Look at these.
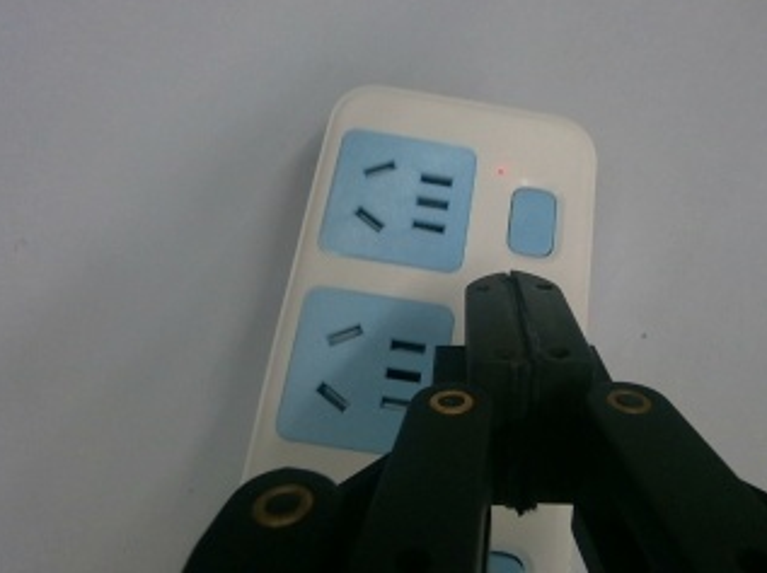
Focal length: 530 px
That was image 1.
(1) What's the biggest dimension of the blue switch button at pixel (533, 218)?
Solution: 18 millimeters
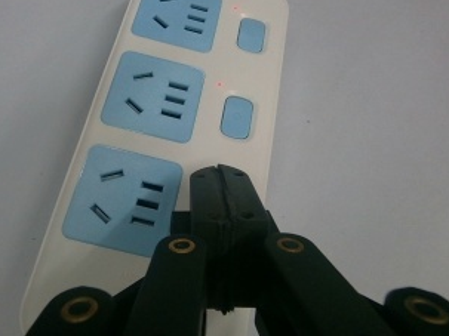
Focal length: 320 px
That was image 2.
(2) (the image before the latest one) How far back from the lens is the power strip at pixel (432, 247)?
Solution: 125 millimeters
